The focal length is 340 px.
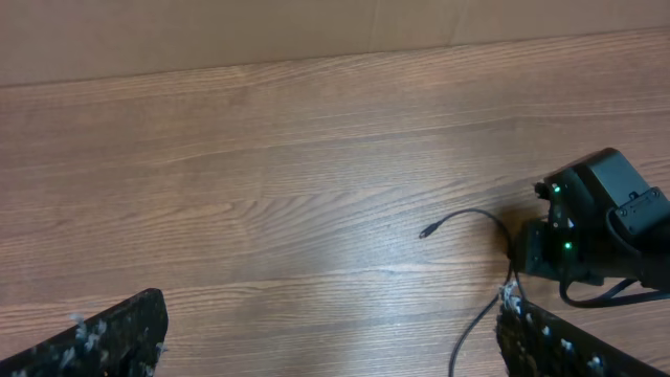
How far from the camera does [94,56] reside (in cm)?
55.8

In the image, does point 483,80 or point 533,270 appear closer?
point 533,270

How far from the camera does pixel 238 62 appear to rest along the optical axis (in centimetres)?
60.8

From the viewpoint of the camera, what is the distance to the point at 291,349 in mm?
477

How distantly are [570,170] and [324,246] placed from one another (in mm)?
328

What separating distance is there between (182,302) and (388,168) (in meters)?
0.37

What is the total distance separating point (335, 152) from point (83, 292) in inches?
17.15

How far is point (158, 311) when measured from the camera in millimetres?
93

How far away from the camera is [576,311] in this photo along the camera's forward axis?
0.49 metres

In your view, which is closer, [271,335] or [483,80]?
[271,335]

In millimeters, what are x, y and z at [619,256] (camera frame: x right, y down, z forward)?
(260, 62, 310)

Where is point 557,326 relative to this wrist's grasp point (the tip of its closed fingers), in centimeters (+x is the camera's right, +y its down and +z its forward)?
(4.9, -0.4, -2.2)

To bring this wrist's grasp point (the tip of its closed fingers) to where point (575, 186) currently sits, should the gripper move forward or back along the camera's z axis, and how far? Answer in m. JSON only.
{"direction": "forward", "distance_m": 0.237}

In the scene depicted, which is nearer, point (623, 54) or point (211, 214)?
point (211, 214)

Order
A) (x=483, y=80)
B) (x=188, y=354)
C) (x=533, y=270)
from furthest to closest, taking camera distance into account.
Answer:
(x=483, y=80) > (x=188, y=354) > (x=533, y=270)

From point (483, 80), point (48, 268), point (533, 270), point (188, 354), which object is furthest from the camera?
point (483, 80)

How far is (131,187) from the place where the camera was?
54.6 centimetres

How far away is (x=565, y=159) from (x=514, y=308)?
0.58 m

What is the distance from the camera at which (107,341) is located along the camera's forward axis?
7.2cm

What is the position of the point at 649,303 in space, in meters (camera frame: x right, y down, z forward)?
(0.458, 0.167, 0.493)

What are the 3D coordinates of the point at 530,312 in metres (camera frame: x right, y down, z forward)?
(0.047, 0.030, 0.081)

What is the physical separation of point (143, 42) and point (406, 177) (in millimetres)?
475

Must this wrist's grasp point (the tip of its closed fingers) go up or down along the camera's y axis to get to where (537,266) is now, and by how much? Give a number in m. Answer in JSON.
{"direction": "down", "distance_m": 0.063}

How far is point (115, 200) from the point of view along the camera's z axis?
21.25 inches

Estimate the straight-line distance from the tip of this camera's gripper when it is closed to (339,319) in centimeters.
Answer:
42.2

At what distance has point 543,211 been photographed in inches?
21.02
